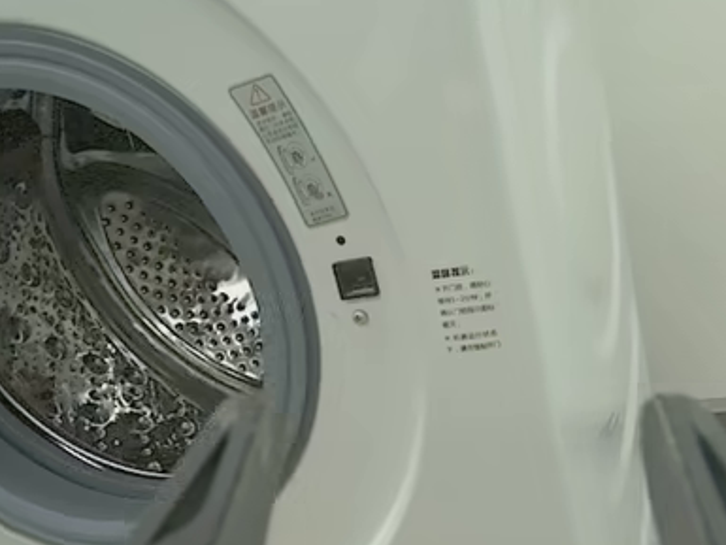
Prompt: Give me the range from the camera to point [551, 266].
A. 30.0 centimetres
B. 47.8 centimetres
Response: B

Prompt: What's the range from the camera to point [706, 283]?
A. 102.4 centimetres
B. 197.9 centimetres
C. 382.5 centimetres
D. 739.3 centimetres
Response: A

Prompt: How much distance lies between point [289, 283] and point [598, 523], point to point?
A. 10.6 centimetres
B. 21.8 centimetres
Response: B

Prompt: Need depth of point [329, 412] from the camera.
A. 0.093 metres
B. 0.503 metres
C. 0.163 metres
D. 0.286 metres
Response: B

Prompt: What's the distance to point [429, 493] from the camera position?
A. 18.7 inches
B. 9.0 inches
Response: A

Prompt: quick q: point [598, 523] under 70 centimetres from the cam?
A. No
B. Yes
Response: B

